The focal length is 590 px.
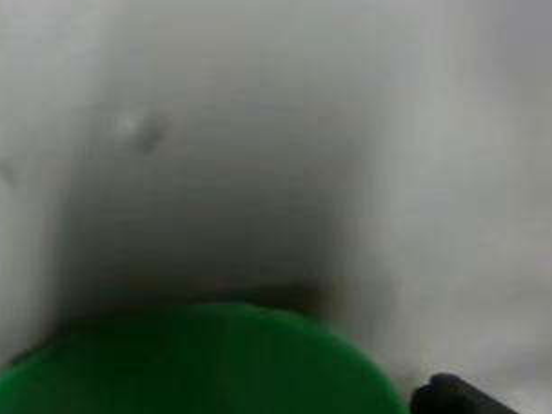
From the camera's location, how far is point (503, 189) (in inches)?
4.04

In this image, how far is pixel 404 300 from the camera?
10.7 cm

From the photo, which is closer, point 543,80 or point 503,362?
point 543,80

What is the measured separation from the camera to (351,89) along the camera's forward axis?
9.1 centimetres

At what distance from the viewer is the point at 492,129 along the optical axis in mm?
98

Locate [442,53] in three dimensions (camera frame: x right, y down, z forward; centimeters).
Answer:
(2.4, -2.3, 9.2)

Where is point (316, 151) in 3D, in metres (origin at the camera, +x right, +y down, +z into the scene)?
(0.006, -0.009, 0.094)

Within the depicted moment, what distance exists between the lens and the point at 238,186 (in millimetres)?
93

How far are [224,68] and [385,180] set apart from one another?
32mm

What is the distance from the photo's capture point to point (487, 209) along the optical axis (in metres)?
0.104

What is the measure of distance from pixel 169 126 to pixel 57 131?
0.017 m

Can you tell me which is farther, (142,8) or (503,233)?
(503,233)

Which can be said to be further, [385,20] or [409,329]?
[409,329]

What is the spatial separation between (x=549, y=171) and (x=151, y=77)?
0.216 ft

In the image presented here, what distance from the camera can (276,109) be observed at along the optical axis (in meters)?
0.090

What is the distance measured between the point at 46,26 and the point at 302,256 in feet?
0.177

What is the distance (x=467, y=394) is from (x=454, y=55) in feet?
0.162

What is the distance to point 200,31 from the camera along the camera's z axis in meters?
0.084

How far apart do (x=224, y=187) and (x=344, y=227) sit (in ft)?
0.070

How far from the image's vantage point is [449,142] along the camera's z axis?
0.320ft

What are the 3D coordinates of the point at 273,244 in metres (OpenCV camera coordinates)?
(-0.001, 0.006, 0.098)
